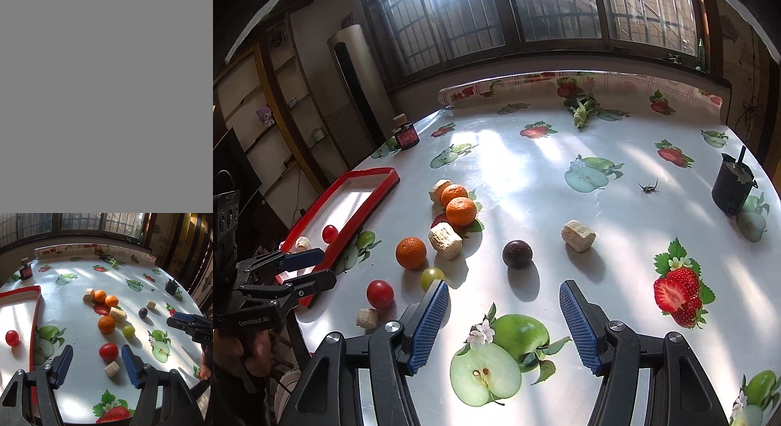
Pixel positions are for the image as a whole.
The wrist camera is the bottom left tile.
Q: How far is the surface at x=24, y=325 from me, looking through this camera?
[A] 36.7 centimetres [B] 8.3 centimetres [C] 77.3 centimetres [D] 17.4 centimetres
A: D
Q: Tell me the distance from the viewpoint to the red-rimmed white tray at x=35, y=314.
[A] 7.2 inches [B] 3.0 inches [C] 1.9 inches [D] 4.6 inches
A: A
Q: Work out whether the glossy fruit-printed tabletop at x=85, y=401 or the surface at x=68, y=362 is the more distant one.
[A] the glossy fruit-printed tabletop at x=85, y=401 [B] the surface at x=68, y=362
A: A
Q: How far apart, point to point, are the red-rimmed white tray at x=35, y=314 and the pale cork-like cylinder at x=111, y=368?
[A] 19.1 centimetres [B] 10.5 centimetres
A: A
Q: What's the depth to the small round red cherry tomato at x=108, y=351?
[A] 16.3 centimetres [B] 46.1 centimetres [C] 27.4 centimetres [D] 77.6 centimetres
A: A
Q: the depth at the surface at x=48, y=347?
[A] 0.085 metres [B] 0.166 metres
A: B
